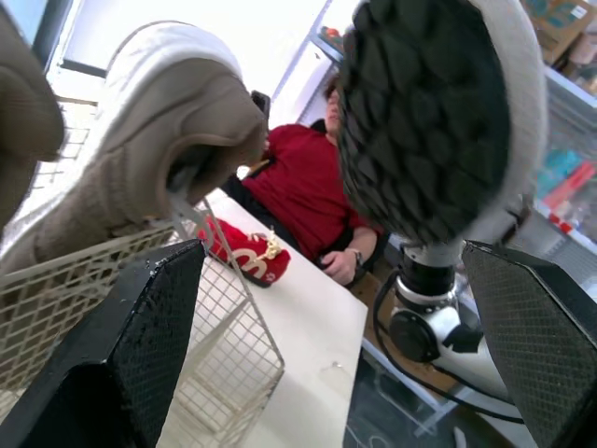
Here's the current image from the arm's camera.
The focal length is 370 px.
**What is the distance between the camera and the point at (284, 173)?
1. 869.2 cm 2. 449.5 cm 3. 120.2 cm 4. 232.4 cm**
3

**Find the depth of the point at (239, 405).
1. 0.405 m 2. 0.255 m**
1

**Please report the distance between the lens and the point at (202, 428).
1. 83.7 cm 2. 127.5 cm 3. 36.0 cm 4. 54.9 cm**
3

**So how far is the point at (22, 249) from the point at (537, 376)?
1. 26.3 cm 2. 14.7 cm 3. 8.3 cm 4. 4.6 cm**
1

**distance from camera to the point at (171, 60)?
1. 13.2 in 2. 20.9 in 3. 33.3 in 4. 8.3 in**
4

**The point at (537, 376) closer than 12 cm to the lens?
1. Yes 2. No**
1

